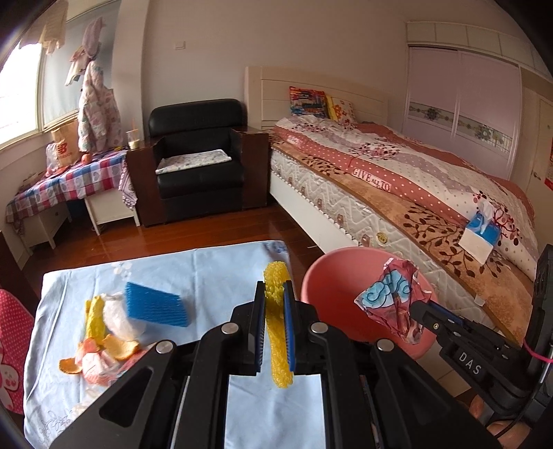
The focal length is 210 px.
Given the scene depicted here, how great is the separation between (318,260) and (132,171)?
1.261 metres

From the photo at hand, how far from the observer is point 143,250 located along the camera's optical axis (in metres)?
1.118

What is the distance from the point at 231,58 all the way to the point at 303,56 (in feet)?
2.377

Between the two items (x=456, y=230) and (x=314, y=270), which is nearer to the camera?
(x=314, y=270)

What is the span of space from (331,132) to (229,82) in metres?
1.149

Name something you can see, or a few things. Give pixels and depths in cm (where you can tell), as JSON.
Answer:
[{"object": "yellow foam net", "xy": [277, 332]}, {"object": "black armchair", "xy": [203, 181], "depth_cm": 124.2}, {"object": "checked side table", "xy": [66, 180]}, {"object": "bin", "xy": [332, 297], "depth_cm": 38.3}, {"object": "white wrapper", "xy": [116, 314], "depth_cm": 20.3}, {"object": "red dotted cushion", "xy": [10, 352]}]

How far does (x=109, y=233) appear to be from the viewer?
1.224m

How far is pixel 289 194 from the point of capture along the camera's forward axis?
49.12 inches

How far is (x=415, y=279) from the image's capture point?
6.70 inches

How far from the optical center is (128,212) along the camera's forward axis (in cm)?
123.5

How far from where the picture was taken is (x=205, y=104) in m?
1.482

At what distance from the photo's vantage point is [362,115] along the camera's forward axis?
6.631ft

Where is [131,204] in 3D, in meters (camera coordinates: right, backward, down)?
(-0.934, -1.143, -0.198)

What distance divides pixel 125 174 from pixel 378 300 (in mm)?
1400

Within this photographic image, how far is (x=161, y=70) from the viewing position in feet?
4.080

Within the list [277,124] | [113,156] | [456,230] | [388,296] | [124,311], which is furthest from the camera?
[277,124]

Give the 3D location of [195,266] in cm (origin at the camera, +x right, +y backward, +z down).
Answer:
(-14.1, -35.5, 5.6)

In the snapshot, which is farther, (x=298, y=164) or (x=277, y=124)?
(x=277, y=124)
